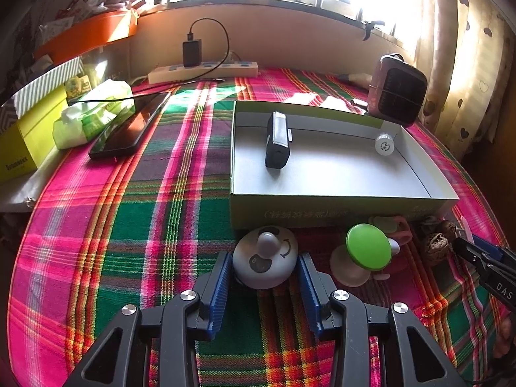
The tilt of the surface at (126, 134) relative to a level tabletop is 2 degrees.
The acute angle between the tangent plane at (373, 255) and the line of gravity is 89 degrees.
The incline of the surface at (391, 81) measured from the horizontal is 84 degrees.
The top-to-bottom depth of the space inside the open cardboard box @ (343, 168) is 35 mm.
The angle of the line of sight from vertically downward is 42 degrees.
